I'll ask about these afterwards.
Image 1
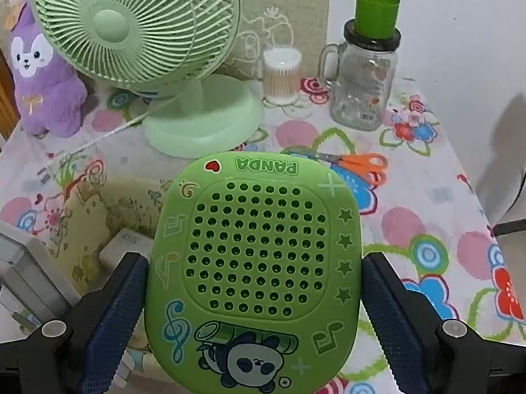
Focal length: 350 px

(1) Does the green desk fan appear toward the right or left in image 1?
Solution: left
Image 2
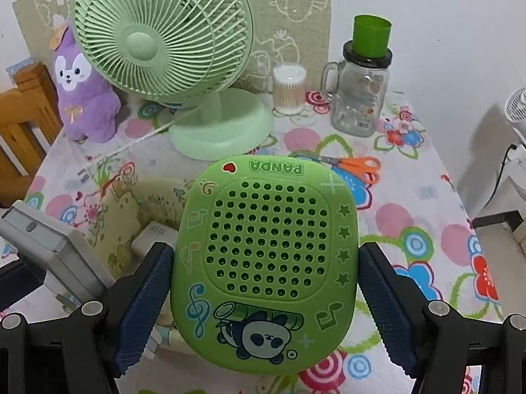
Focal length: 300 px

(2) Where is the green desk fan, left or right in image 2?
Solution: left
